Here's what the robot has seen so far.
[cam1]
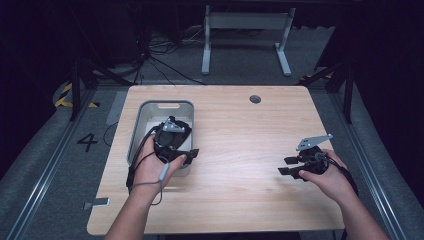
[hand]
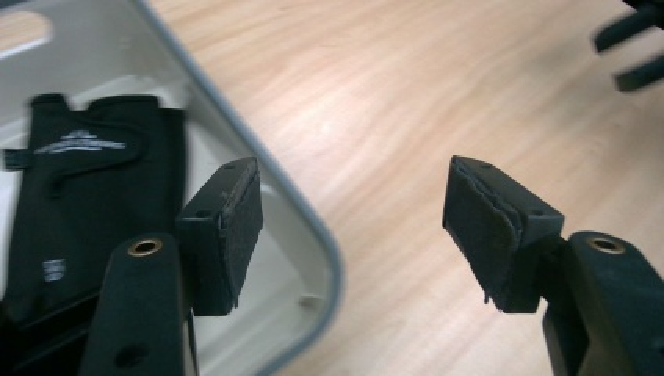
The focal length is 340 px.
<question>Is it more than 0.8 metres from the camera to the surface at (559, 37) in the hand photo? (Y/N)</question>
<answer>N.</answer>
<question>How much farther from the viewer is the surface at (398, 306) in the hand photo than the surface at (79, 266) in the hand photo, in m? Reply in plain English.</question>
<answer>The surface at (398, 306) in the hand photo is farther by 0.042 metres.</answer>
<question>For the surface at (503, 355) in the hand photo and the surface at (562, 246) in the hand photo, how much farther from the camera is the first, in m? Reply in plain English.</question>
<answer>It's 0.161 metres farther away.</answer>
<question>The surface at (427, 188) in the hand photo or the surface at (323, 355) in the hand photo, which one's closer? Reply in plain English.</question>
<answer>The surface at (323, 355) in the hand photo is the nearer one.</answer>
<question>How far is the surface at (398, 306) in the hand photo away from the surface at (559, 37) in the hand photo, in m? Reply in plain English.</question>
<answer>Best guess: 0.371 metres.</answer>
